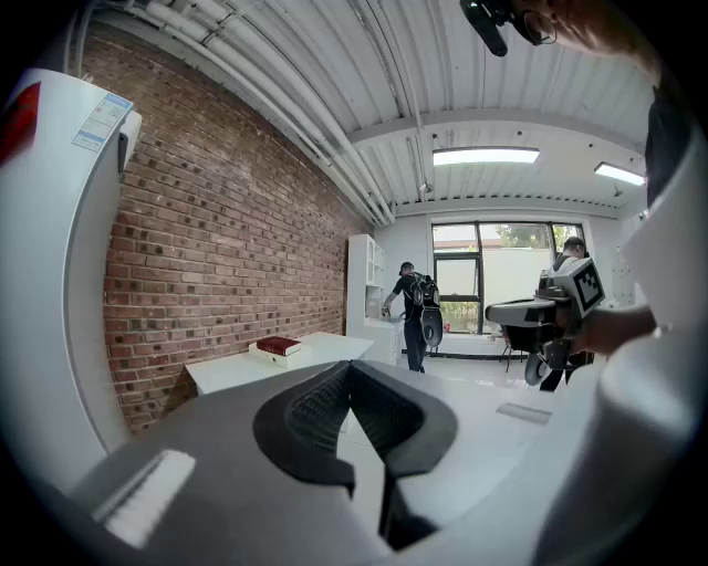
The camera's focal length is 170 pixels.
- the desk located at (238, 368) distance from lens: 0.72 m
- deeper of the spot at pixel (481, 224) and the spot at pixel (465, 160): the spot at pixel (481, 224)
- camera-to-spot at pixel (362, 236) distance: 2.19 m
